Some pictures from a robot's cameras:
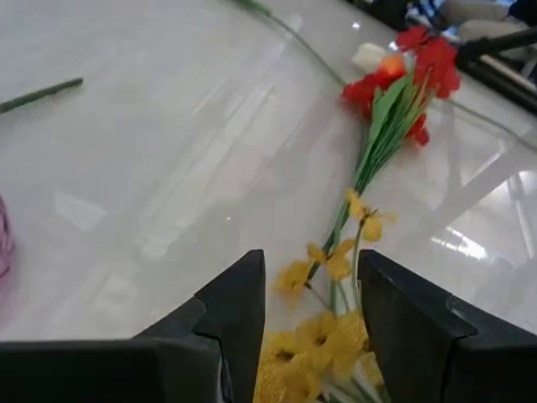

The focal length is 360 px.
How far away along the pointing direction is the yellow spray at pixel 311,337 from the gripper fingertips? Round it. 8 centimeters
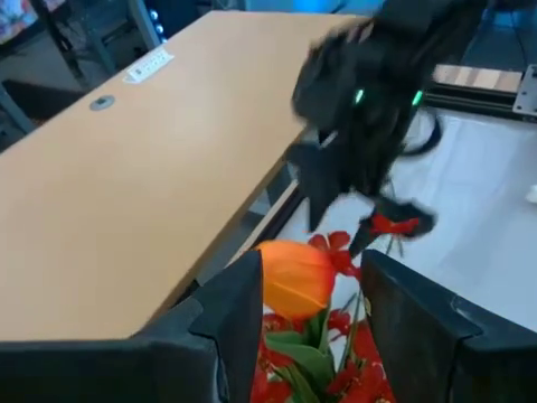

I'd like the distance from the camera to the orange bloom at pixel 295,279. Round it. 16 centimeters
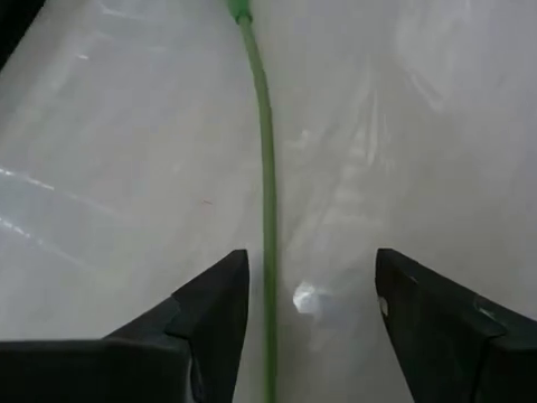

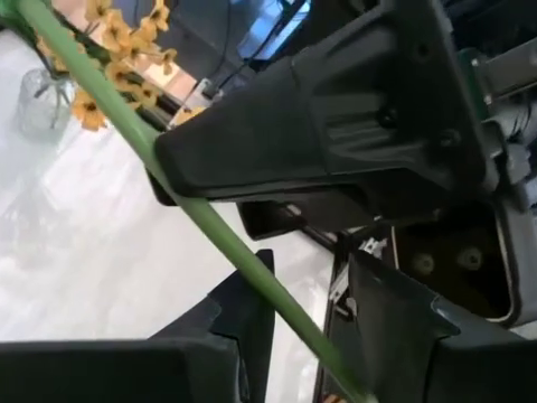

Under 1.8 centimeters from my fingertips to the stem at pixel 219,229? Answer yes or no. no
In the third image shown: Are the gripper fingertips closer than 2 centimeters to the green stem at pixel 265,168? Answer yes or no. no
